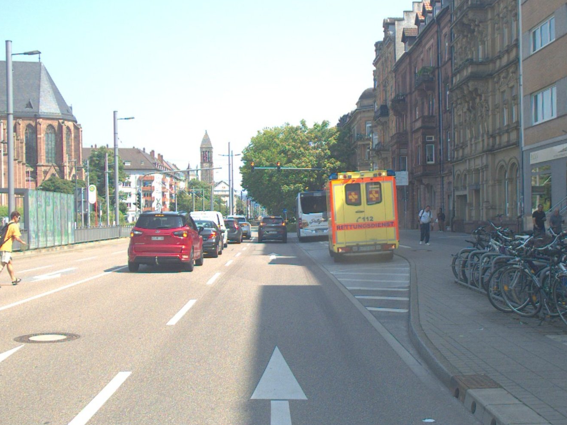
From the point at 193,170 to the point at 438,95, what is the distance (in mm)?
21579

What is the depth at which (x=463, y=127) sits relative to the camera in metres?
47.7

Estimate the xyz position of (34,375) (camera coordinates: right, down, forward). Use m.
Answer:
(-2.40, 1.50, 6.69)

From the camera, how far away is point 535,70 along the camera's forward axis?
34405 mm

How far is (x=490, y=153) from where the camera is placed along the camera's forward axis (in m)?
40.9

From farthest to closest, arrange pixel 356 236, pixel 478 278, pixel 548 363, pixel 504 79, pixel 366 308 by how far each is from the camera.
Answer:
pixel 504 79 > pixel 356 236 > pixel 478 278 > pixel 366 308 > pixel 548 363

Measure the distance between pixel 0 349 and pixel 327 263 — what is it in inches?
603

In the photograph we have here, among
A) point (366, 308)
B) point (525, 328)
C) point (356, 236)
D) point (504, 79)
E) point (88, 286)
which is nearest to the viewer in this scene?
point (525, 328)

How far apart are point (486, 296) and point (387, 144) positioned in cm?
6722

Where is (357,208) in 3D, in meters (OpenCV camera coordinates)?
(2.33, -0.12, 21.81)

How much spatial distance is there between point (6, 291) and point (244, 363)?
30.1 ft

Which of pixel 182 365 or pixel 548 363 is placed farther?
pixel 182 365

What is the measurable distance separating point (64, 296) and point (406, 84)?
186 ft

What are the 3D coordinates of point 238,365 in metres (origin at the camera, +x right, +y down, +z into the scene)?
(-0.46, 1.52, 7.21)

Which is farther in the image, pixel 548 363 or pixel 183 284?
pixel 183 284

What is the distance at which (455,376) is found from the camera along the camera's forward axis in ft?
20.8

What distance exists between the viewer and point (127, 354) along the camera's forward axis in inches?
303

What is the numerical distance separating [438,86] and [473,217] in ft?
42.5

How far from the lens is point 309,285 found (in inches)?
608

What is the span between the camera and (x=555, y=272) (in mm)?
8769

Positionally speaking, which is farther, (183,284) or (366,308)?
(183,284)

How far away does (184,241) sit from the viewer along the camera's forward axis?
1871cm

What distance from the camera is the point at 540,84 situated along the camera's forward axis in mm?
33827
